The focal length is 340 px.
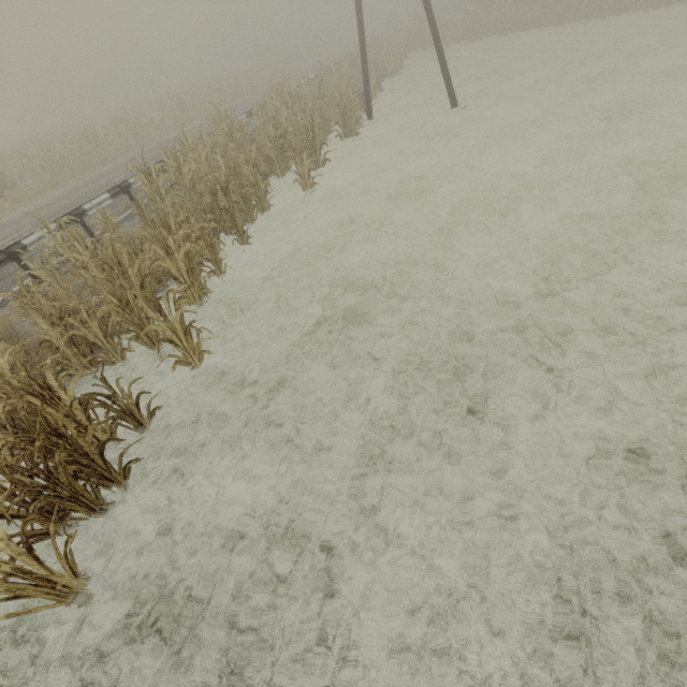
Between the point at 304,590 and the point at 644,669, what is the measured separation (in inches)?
107

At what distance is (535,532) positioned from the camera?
3307 mm

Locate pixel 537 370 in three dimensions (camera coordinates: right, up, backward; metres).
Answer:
(2.63, -0.37, -4.66)

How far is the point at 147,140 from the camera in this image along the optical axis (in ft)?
73.9

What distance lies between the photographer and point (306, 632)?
306 cm

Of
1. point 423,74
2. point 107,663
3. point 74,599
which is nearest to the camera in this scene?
point 107,663

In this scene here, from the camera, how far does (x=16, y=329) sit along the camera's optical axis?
7094mm

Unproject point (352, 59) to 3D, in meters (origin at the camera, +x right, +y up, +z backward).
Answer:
(0.59, 18.21, -22.03)

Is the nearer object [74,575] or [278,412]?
[74,575]

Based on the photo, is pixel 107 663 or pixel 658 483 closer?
pixel 107 663

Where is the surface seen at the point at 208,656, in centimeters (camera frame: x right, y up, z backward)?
(-120, -278, -305)

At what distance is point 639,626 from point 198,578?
12.9 feet

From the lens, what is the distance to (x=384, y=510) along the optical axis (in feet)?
12.1

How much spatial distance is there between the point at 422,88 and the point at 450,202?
738 inches

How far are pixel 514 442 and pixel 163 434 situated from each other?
4.70 m

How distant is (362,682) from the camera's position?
2.77 m

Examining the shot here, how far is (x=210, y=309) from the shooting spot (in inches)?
282

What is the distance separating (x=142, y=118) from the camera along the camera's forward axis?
23406 mm

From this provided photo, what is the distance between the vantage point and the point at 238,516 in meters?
3.92

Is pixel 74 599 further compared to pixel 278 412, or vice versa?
pixel 278 412

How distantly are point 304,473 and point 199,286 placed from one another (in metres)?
4.54

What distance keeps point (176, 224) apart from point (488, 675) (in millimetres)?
7943

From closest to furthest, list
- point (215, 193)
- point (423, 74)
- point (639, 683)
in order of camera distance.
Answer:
point (639, 683) < point (215, 193) < point (423, 74)
